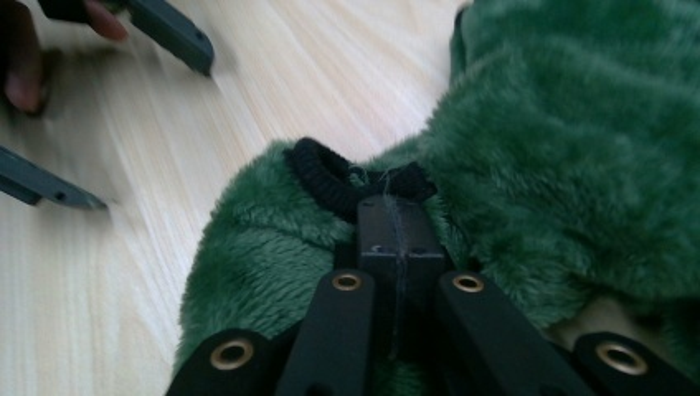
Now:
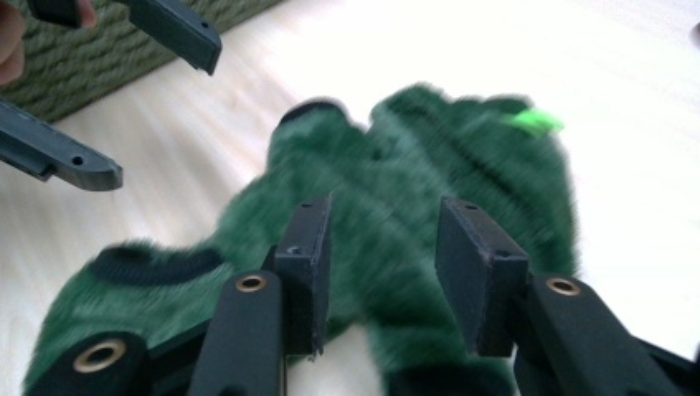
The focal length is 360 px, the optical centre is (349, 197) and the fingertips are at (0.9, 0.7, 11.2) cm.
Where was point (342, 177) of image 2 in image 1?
[625, 66]
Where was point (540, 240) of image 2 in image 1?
out of view
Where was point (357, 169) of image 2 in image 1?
[649, 56]
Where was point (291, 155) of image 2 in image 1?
[518, 39]
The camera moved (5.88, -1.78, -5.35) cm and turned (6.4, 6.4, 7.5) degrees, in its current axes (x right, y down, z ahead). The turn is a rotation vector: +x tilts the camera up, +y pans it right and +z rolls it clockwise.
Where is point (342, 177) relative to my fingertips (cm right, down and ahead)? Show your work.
Match in image 1: (625, 66)
Lens distortion: small
Without the rotation = (625, 66) rotated by (-6.4, -6.4, -7.5) degrees = (543, 89)
Shift in x = 543 - 342 = 201 px
Pixels from centre = 543 - 349 = 194 px
Depth = (focal length × move right - pixels from centre × move ahead) / shift = (360 × 5.88 - 194 × (-5.35)) / 201 = (2116.8 - (-1037.9)) / 201 = 3154.7 / 201 = 15.7 cm
Right of the camera = (x - centre x) × depth / focal length = (342 - 349) × 15.7 / 360 = -0.3 cm
Down from the camera = (y - centre y) × depth / focal length = (177 - 197) × 15.7 / 360 = -0.9 cm
Offset = (right, down, depth) - fingertips = (-0.3, -0.9, 15.7) - (0.9, 0.7, 11.2) = (-1.2, -1.6, 4.5) cm
Would the fingertips close on that exact spot? no
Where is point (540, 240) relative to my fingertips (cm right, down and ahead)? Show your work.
Match in image 1: out of view, so can't triangulate
Depth by eye ≈ 15.5 cm
Right of the camera = (x - centre x) × depth / focal length = (540 - 349) × 15.5 / 360 = 8.2 cm
Down from the camera = (y - centre y) × depth / focal length = (240 - 197) × 15.5 / 360 = 1.9 cm
Offset = (right, down, depth) - fingertips = (8.2, 1.9, 15.5) - (0.9, 0.7, 11.2) = (7.3, 1.2, 4.3) cm
Would the fingertips close on that exact spot? no
